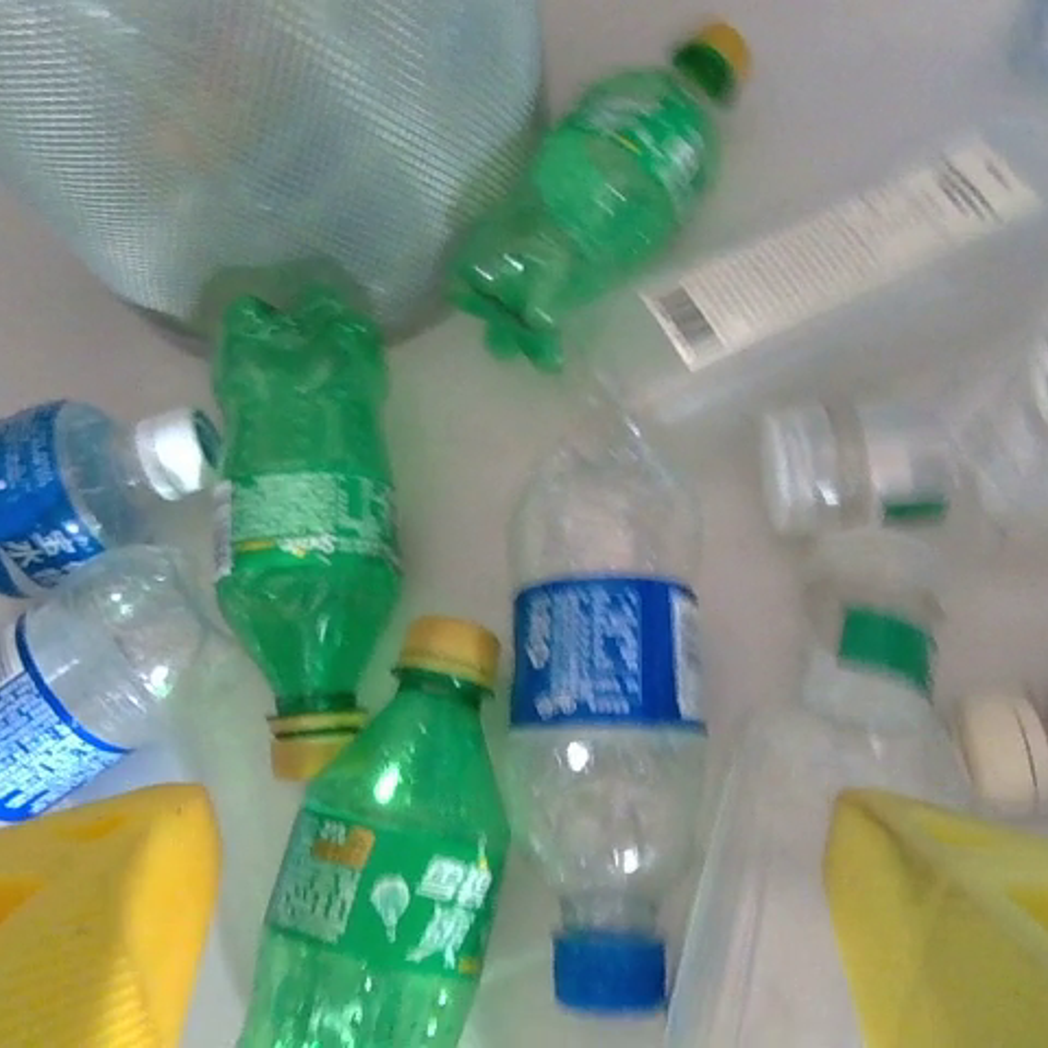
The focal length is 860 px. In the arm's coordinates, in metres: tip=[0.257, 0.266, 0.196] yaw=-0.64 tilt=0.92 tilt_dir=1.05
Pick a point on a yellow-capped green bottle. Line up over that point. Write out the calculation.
Yellow-capped green bottle: pixel (618, 175)
Where the gripper would land: (606, 891)
Error right in the image ≈ 0.015 m
Error up in the image ≈ 0.232 m
Image right, in the arm's axes = (cos(yaw), sin(yaw)) = (cos(-0.64), sin(-0.64)) = (0.802, -0.597)
Image up, in the arm's axes = (-sin(yaw), cos(yaw)) = (0.597, 0.802)
Move = error right × image right + error up × image up = 0.015 × (0.802, -0.597) + 0.232 × (0.597, 0.802) = (0.151, 0.177) m
Goal = tip + move = (0.257, 0.266) + (0.151, 0.177) = (0.408, 0.443) m
Distance to move = √(0.151² + 0.177²) = 0.233 m
Lined up to begin with (within 0.02 m)? 0.233 ≥ 0.02, so no
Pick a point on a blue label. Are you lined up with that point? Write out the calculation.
Blue label: pixel (14, 529)
Where the gripper would land: (606, 891)
Error right in the image ≈ -0.191 m
Error up in the image ≈ 0.109 m
Image right, in the arm's axes = (cos(yaw), sin(yaw)) = (cos(-0.64), sin(-0.64)) = (0.802, -0.597)
Image up, in the arm's axes = (-sin(yaw), cos(yaw)) = (0.597, 0.802)
Move = error right × image right + error up × image up = -0.191 × (0.802, -0.597) + 0.109 × (0.597, 0.802) = (-0.088, 0.201) m
Goal = tip + move = (0.257, 0.266) + (-0.088, 0.201) = (0.169, 0.467) m
Distance to move = √((-0.088)² + 0.201²) = 0.219 m
Lined up (within 0.02 m)? 0.219 ≥ 0.02, so no
